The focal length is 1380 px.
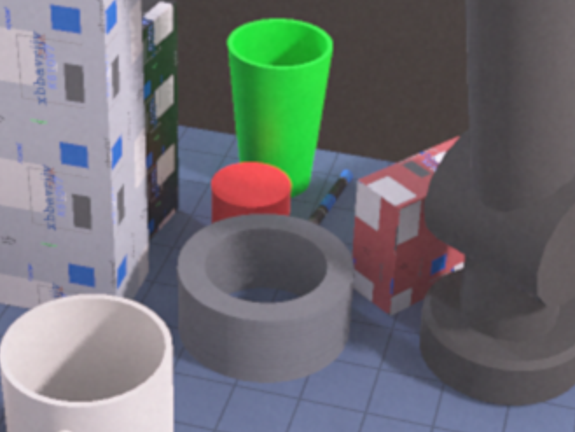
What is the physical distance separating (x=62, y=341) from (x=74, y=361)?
0.65 inches

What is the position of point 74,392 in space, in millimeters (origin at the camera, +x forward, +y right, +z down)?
(755, -117, 97)

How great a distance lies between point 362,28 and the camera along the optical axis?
1.347 m

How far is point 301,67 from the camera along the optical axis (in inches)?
36.21

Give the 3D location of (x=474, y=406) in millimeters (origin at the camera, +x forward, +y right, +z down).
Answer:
(821, 111, 113)

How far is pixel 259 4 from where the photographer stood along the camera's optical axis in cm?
136.2

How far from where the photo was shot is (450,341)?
81.7cm

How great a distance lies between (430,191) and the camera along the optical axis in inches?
31.36

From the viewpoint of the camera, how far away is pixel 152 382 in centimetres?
66.9

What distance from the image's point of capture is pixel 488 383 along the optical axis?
2.660 ft

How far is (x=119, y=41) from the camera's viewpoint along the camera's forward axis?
2.548ft

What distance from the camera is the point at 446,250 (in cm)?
89.2

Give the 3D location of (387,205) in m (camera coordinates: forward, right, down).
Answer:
(0.848, 0.061, -0.006)
